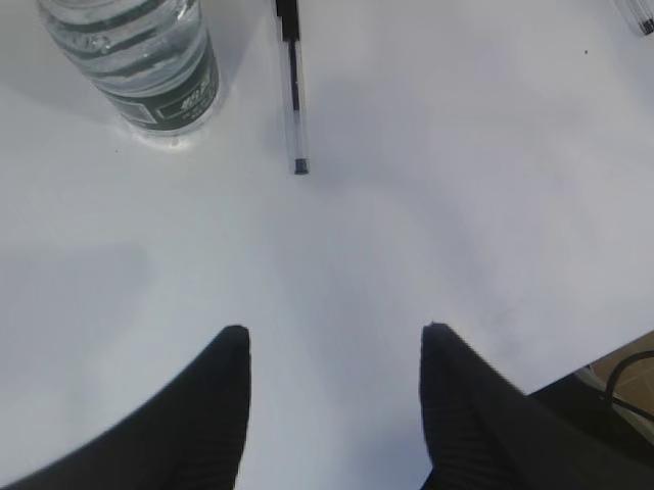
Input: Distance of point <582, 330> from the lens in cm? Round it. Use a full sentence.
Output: From the viewpoint of this photo, point <582, 330> is 33 cm away.
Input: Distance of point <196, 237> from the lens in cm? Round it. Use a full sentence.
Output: From the viewpoint of this photo, point <196, 237> is 30 cm away.
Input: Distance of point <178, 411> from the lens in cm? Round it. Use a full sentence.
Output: From the viewpoint of this photo, point <178, 411> is 8 cm away.
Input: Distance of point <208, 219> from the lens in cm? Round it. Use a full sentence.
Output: From the viewpoint of this photo, point <208, 219> is 30 cm away.
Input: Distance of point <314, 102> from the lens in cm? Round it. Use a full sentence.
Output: From the viewpoint of this photo, point <314, 102> is 31 cm away.
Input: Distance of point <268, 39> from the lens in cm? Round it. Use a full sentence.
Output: From the viewpoint of this photo, point <268, 39> is 31 cm away.
